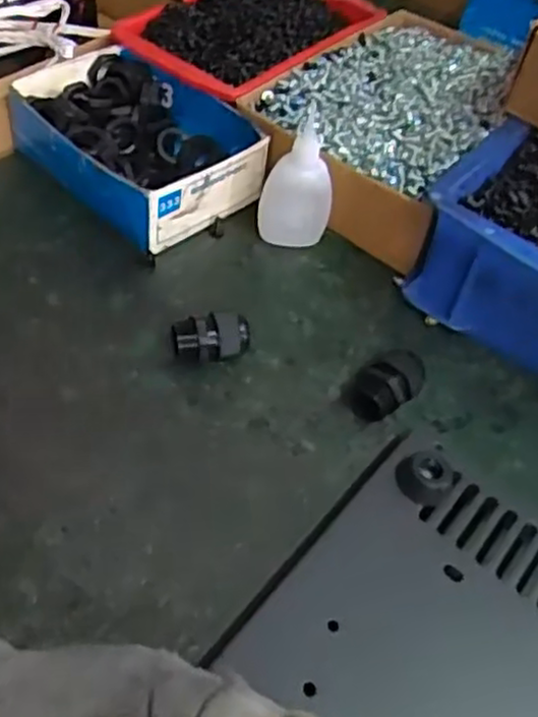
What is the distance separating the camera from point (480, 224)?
396 millimetres

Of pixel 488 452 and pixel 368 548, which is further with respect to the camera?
pixel 488 452

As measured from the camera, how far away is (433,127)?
1.603 ft

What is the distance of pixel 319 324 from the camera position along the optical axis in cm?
44.9

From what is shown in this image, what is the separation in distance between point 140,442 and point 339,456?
10.3 centimetres

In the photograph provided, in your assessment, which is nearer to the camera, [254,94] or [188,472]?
[188,472]

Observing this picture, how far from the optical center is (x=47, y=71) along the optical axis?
19.82 inches

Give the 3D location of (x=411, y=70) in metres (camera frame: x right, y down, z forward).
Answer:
(0.106, -0.214, 0.548)

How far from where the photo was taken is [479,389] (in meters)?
0.436

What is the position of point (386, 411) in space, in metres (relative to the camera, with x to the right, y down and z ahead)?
(0.062, 0.027, 0.408)

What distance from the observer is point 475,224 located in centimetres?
39.7

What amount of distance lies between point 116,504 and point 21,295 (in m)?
0.148

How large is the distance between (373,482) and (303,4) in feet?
1.255

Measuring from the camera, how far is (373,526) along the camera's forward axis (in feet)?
1.186

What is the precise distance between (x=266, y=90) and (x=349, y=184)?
0.319 ft

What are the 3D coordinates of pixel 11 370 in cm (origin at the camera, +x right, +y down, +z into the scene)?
(-14.1, 0.7, 40.1)

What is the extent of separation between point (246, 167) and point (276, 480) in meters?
0.208

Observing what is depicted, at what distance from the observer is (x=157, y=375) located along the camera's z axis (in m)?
0.410

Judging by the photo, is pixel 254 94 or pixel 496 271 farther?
pixel 254 94

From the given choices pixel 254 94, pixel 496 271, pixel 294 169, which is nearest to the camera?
pixel 496 271

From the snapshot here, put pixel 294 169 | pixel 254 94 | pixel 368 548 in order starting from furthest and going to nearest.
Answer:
pixel 254 94
pixel 294 169
pixel 368 548

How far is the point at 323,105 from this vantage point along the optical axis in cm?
51.2

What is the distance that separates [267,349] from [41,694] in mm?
254
